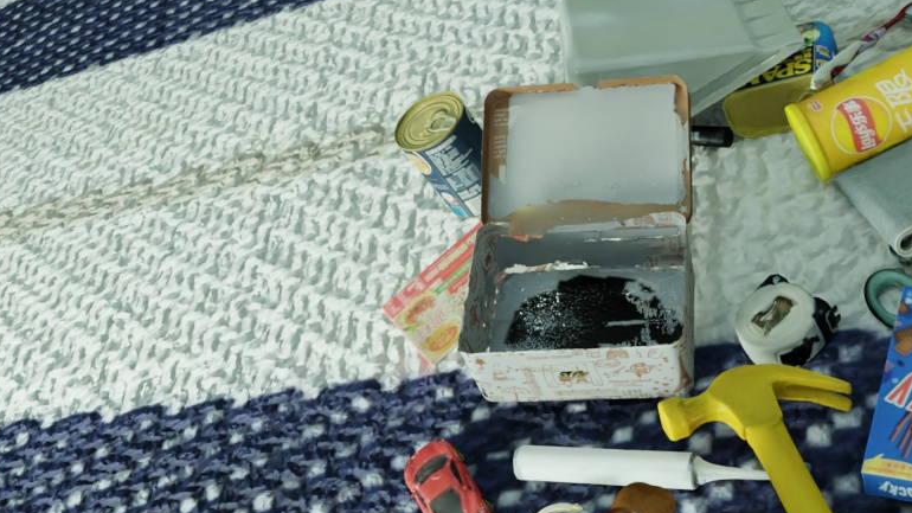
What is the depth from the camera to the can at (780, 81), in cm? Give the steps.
Edge pixels: (834, 35), (735, 135)
Physical size parallel to the image plane ~ 12.8 cm
Size in pixels = sqrt((834 - 735)**2 + (135 - 35)**2) = 141 px
Focal length ~ 1090 px
Distance from the camera = focal length * physical size / size in pixels = 1090 * 12.8 / 141 = 99.0 cm
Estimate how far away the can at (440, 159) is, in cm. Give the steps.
Edge pixels: (403, 113), (479, 215)
Physical size parallel to the image plane ~ 12.5 cm
Size in pixels = sqrt((479 - 403)**2 + (215 - 113)**2) = 127 px
Distance from the camera = focal length * physical size / size in pixels = 1090 * 12.5 / 127 = 107.3 cm
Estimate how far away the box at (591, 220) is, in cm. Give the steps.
Edge pixels: (573, 84), (573, 401)
Physical size parallel to the image plane ~ 25.9 cm
Size in pixels = 401 - 84 = 317 px
Distance from the camera = focal length * physical size / size in pixels = 1090 * 25.9 / 317 = 89.1 cm
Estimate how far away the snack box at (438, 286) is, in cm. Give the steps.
Edge pixels: (382, 310), (481, 225)
Physical size parallel to the image plane ~ 11.6 cm
Size in pixels = sqrt((481 - 382)**2 + (310 - 225)**2) = 130 px
Distance from the camera = focal length * physical size / size in pixels = 1090 * 11.6 / 130 = 97.3 cm
